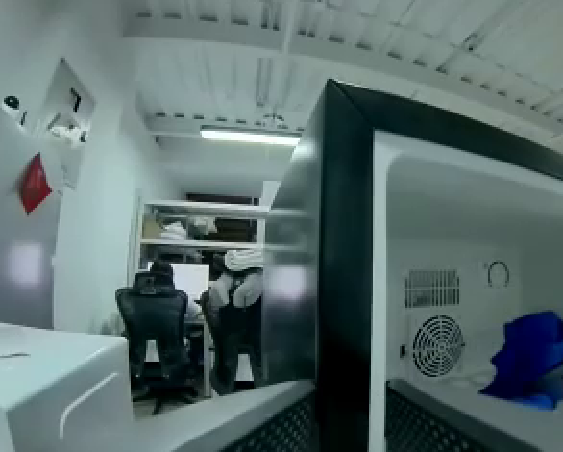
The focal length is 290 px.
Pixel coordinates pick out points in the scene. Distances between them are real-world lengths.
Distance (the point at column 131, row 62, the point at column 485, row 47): 2.895m
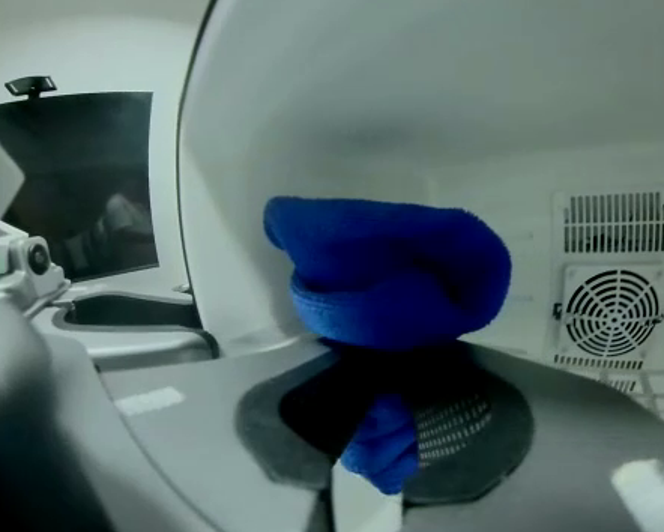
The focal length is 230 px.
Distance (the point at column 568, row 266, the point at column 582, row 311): 0.041m
